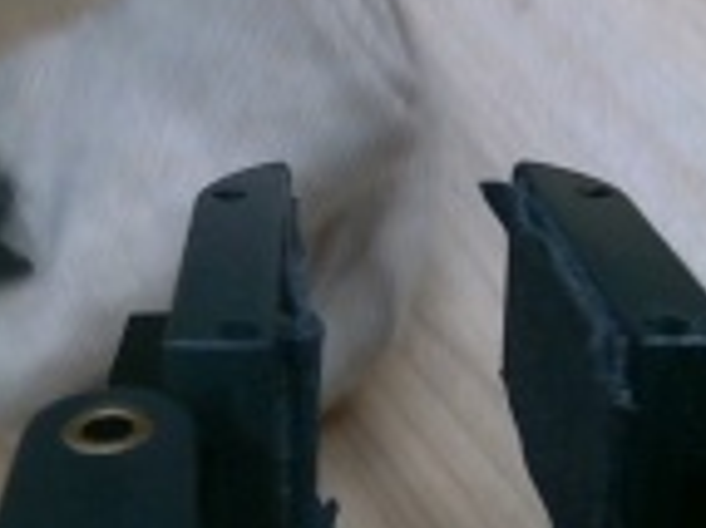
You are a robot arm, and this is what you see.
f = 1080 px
[request] Need to know how much deeper the sock at (130, 155) is than the surface at (224, 495). Measure in centimeters. Number only.
[reply] 4
[request] Along the viewing direction, how far away is the surface at (32, 224)? Measure in centimeters. Number only.
[reply] 12
[request] Quick sanity check: the surface at (520, 505) more than 8 centimeters out from the camera? (yes/no)
[reply] Yes.
[request] Need depth of the surface at (614, 382) from the camera. Measure in centimeters. Number only.
[reply] 7
[request] Say how much deeper the surface at (274, 125) sits than the surface at (229, 249). Measure in centimeters. Number only.
[reply] 3
[request] Say whether the surface at (634, 22) is located less than 25 centimeters from the camera that shot this. (yes/no)
[reply] Yes.
